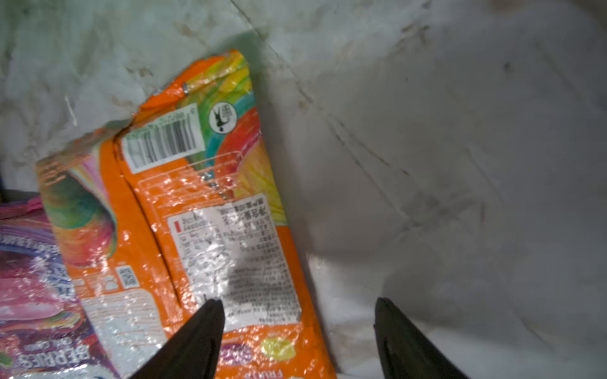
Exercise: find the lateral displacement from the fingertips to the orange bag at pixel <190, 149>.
left by 1.8 inches

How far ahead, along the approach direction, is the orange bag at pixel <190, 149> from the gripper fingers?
about 0.8 inches

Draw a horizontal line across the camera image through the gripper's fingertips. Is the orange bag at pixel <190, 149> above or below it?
above

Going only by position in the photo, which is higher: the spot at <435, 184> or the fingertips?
the spot at <435, 184>

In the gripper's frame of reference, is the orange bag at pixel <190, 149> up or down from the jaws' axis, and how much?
up by 2.5 inches

